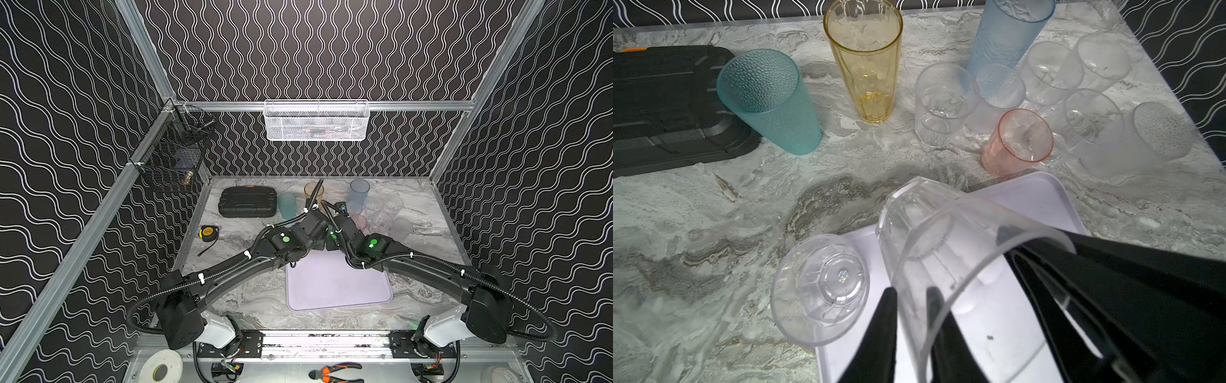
the frosted white tumbler located at [1143, 140] lateral position vs fingertips (inches; use signs: + is right):
+11.9
the frosted white tumbler located at [1143, 140] forward offset from the fingertips along the gripper's pointing direction (inches):
8.4
